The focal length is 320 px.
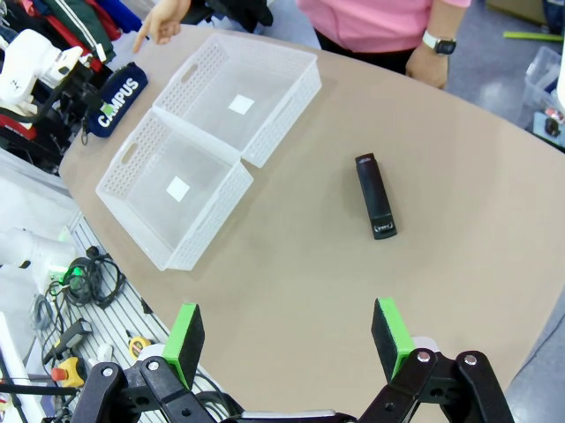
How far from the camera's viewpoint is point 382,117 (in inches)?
19.19

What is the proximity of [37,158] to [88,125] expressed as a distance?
7.267 ft

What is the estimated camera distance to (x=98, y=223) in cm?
67.3

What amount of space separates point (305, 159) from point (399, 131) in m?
0.16

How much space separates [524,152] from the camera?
38.2 cm

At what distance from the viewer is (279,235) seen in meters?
0.49

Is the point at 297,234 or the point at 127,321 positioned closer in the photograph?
the point at 297,234

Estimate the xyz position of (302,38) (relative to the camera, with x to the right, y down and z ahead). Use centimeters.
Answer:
(12.6, -116.1, 185.3)

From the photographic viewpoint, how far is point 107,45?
150.7 cm

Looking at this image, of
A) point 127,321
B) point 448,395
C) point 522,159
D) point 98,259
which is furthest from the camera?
point 98,259

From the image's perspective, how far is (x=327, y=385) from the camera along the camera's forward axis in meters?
0.40

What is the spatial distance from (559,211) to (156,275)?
67.9 cm

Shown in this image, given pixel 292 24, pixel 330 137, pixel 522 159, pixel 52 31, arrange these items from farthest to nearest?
1. pixel 292 24
2. pixel 52 31
3. pixel 330 137
4. pixel 522 159

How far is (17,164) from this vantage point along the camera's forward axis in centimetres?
163.2

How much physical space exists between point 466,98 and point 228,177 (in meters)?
1.46

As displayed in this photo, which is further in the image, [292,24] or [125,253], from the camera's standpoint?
[292,24]

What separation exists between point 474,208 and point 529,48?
5.811 ft

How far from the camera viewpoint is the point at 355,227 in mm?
452

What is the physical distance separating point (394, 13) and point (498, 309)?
52.7cm

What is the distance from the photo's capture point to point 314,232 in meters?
0.47

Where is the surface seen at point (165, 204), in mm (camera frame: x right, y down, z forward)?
(-229, -25, 599)

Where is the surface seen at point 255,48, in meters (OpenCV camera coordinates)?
(-0.054, -0.335, 0.576)
